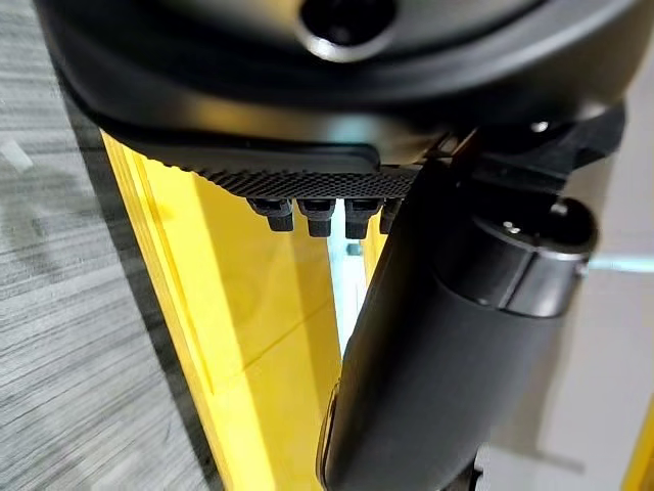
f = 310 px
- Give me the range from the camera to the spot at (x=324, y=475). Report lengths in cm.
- About 9.1 cm.
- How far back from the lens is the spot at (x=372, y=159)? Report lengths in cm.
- About 6.1 cm.
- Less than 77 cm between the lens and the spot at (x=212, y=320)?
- Yes.
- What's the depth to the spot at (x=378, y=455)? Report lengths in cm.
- About 7.5 cm.
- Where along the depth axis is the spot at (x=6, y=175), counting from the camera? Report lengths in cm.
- About 45.2 cm.
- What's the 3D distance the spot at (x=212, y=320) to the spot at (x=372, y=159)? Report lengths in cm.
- About 55.2 cm.
